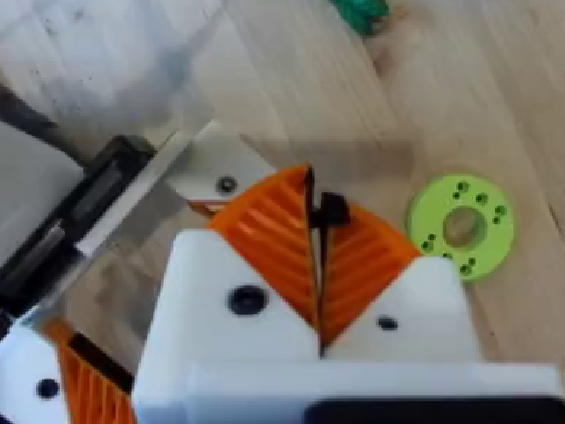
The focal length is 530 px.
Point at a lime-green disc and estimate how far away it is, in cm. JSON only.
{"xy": [464, 195], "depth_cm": 43.8}
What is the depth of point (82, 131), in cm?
43.0
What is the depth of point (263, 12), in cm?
43.8
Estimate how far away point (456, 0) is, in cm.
45.2
